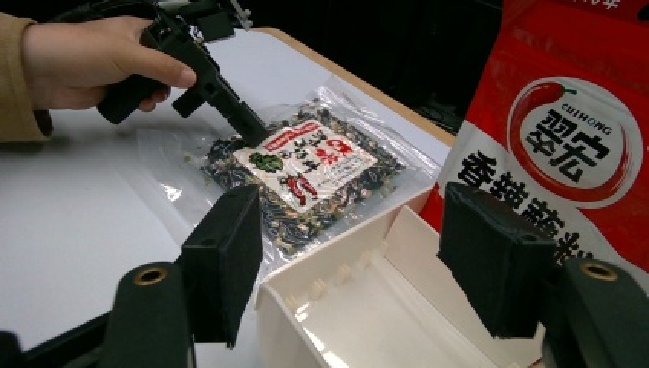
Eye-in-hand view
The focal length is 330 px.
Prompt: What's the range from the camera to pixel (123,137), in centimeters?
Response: ~34.3 centimeters

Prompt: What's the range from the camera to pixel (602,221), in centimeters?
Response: ~17.2 centimeters

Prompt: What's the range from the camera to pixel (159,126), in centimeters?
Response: ~36.8 centimeters

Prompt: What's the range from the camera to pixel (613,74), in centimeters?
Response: ~16.2 centimeters

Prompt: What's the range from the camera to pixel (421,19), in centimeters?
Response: ~149.5 centimeters

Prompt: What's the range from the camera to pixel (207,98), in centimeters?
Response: ~29.1 centimeters

